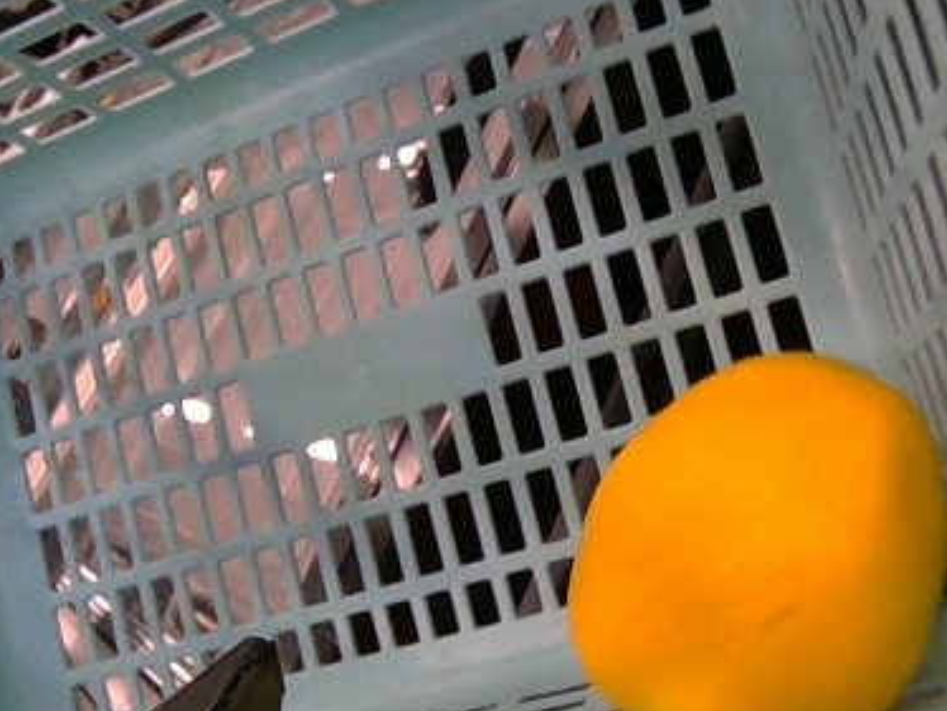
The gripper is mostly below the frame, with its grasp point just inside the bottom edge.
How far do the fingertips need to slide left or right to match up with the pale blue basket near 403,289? It's 73 millimeters to the left.
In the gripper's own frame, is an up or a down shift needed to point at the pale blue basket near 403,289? The gripper should go down.
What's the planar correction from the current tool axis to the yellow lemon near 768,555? Go 21 millimeters to the right and 36 millimeters down.
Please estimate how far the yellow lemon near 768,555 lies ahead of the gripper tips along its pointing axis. That'd be 70 millimeters.
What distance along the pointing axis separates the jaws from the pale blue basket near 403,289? Roughly 230 millimeters.
